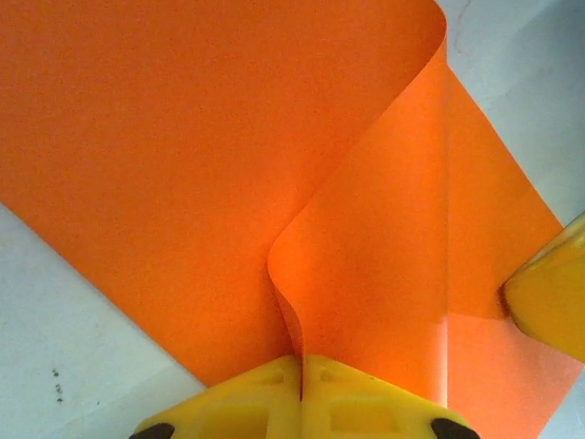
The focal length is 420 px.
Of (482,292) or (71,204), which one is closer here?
(71,204)

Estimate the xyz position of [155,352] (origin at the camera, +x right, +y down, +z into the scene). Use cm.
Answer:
(-2.9, 2.8, 8.7)

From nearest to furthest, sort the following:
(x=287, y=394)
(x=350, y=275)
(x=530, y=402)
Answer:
(x=287, y=394) → (x=350, y=275) → (x=530, y=402)

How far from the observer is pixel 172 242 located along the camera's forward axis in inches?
3.45

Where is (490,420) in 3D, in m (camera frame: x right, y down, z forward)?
(0.055, 0.055, 0.112)

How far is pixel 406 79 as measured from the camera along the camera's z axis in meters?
0.106

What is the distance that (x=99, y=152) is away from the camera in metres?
0.084

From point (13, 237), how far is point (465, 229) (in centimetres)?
10.5

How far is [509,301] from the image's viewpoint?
111 mm

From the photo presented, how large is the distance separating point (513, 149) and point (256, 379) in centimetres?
9.4

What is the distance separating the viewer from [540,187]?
0.120m

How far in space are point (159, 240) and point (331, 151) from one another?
44 mm

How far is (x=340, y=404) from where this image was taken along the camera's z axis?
0.231 feet

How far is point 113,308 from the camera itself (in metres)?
0.084

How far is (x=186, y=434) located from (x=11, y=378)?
0.042 m

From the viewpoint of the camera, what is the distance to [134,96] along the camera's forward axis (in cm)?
8.6

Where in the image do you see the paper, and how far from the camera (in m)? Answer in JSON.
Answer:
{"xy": [169, 150], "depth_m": 0.088}
